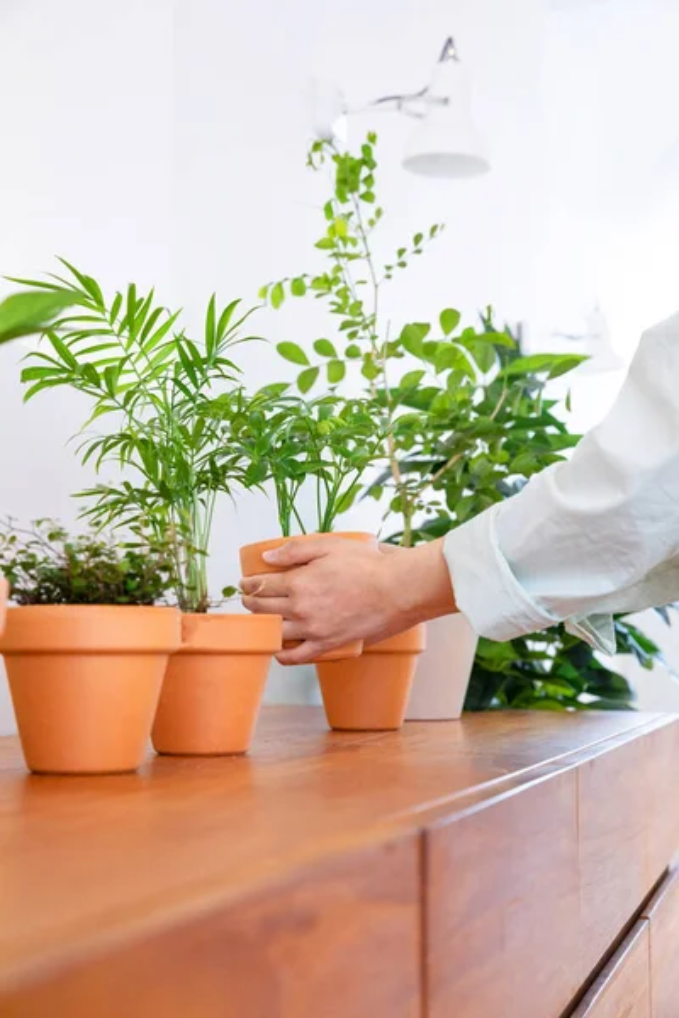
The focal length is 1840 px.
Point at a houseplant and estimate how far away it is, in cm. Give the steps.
Position in the image: (409, 384)
Opposite edges: (333, 145), (460, 704)
Apparent span = √((460 - 333)² + (704 - 145)²) = 573 px
Actual span ≈ 59.3 cm
Distance = focal length · actual span / apparent span = 1840 · 59.3 / 573 = 190.4 cm
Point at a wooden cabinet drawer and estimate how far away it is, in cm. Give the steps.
Position in the image: (613, 845)
Opposite edges: (584, 981), (623, 745)
Apparent span = √((623 - 584)² + (981 - 745)²) = 239 px
Actual span ≈ 17.8 cm
Distance = focal length · actual span / apparent span = 1840 · 17.8 / 239 = 137.0 cm
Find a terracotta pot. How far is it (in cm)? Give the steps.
Position in the image: (216, 684)
Opposite edges: (182, 755), (250, 616)
Apparent span = √((250 - 182)² + (755 - 616)²) = 155 px
Actual span ≈ 11.1 cm
Distance = focal length · actual span / apparent span = 1840 · 11.1 / 155 = 131.8 cm
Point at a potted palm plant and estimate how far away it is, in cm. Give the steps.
Position in the image: (163, 484)
Opposite edges: (78, 270), (235, 752)
Apparent span = √((235 - 78)² + (752 - 270)²) = 507 px
Actual span ≈ 38.5 cm
Distance = focal length · actual span / apparent span = 1840 · 38.5 / 507 = 139.7 cm
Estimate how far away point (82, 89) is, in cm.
170.0
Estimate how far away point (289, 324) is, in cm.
216.2
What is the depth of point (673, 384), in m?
1.307
